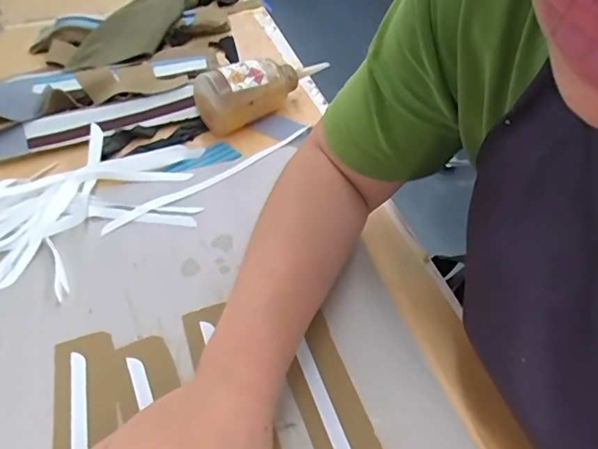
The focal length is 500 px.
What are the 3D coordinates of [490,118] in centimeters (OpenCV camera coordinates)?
(10.3, -5.7, 27.0)

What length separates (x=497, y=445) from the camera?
293mm

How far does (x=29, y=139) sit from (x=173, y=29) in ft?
0.898

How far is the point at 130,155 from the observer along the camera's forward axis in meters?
0.511

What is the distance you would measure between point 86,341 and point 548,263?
12.22 inches

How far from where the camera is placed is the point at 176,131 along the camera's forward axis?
0.553 metres

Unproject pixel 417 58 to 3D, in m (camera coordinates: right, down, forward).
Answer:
(0.066, -0.093, 0.279)

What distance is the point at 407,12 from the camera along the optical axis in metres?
0.286

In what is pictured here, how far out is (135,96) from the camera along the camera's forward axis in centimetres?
56.9

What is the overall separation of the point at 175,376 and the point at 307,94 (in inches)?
14.89

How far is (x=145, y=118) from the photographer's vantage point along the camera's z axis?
0.564m

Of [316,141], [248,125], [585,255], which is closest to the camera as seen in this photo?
[585,255]

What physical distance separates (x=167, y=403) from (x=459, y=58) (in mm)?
246

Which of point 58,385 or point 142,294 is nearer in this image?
point 58,385

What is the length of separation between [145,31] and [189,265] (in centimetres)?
41.4

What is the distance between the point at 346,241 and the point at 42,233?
265 millimetres

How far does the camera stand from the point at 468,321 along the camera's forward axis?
30.9cm

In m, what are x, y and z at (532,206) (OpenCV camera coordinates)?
(0.112, -0.009, 0.242)

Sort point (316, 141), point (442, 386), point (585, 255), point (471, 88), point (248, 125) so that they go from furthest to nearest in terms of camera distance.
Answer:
point (248, 125)
point (316, 141)
point (442, 386)
point (471, 88)
point (585, 255)

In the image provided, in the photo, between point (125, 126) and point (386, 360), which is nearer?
point (386, 360)

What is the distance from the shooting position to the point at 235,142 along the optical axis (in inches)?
21.14

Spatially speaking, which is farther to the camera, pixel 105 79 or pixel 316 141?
pixel 105 79

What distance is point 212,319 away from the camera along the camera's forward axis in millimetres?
378
